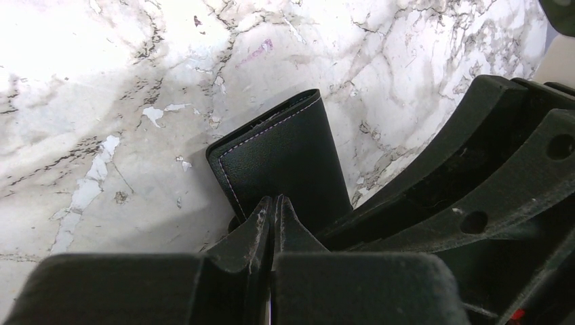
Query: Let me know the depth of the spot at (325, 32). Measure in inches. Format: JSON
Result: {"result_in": 7.1}
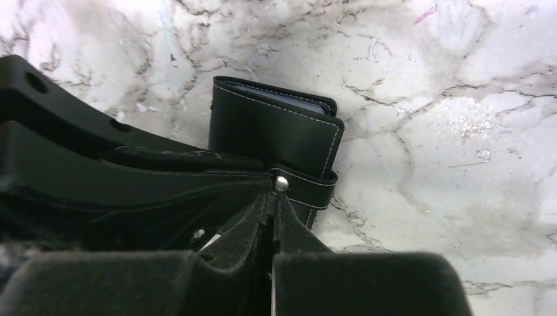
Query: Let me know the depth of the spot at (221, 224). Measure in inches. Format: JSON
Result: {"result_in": 6.2}
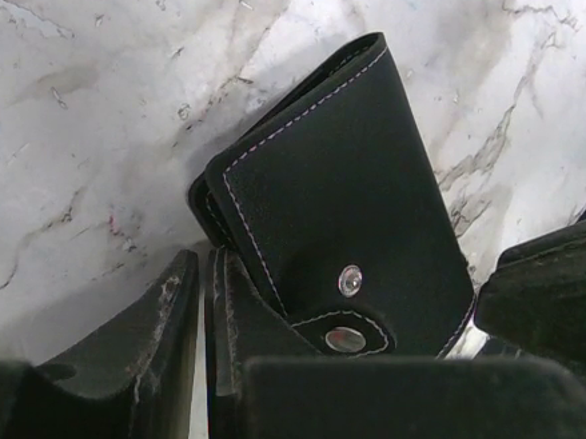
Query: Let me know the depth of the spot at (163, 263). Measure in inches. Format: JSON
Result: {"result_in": 5.8}
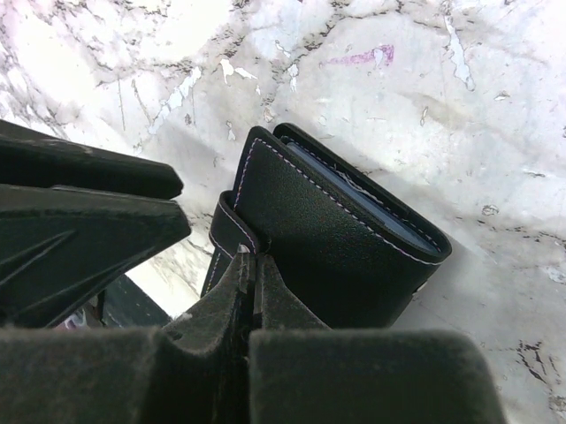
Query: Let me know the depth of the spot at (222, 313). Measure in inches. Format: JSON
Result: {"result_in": 3.4}
